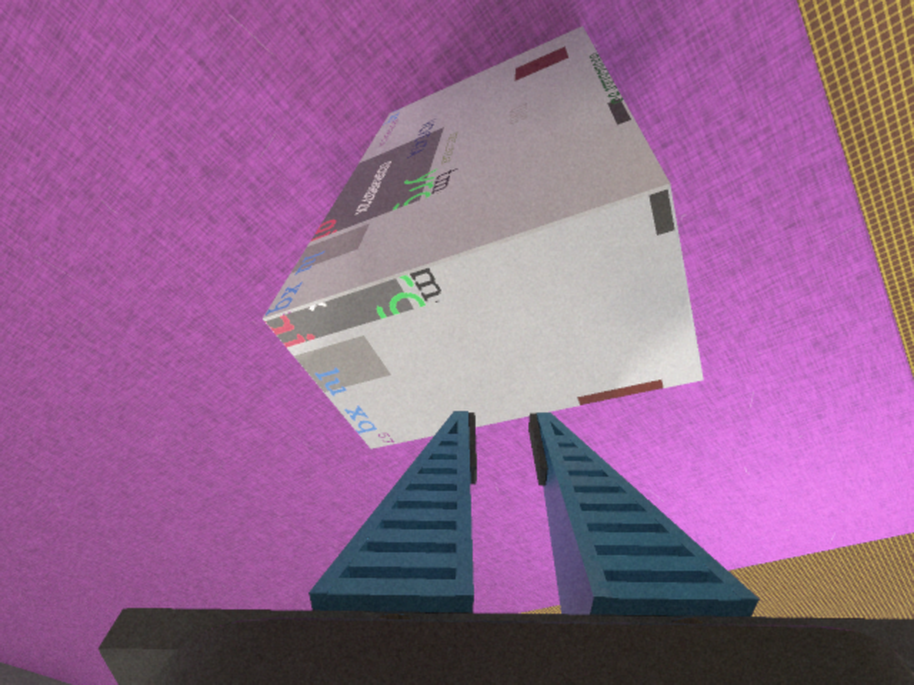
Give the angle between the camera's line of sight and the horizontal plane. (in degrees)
49 deg
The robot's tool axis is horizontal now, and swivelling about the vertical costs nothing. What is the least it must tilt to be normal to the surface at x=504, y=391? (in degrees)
90 deg
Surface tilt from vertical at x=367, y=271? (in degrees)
0 deg
